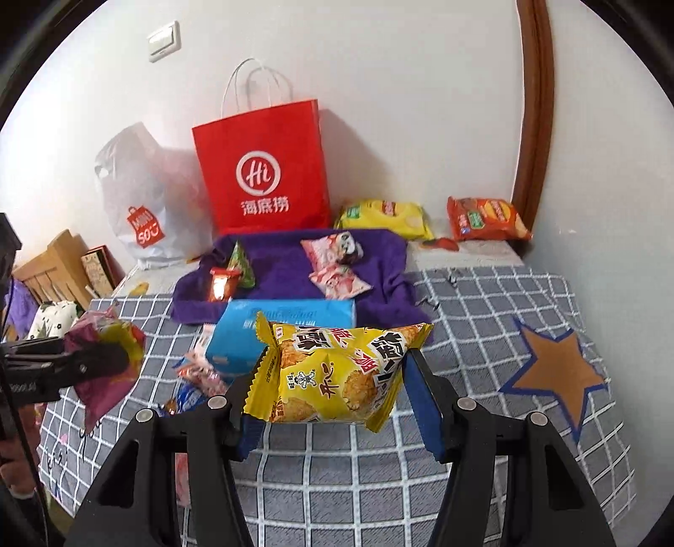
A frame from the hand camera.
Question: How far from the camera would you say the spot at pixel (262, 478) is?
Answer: The estimated depth of the spot at pixel (262, 478) from the camera is 178 millimetres.

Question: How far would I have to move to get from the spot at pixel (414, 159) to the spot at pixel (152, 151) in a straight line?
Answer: As the crow flies, the spot at pixel (414, 159) to the spot at pixel (152, 151) is 535 millimetres.

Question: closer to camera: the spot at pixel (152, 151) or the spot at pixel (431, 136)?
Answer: Checking the spot at pixel (152, 151) against the spot at pixel (431, 136), the one with less depth is the spot at pixel (152, 151).

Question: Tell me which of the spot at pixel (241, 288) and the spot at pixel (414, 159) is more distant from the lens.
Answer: Between the spot at pixel (241, 288) and the spot at pixel (414, 159), the one lying at greater depth is the spot at pixel (414, 159).

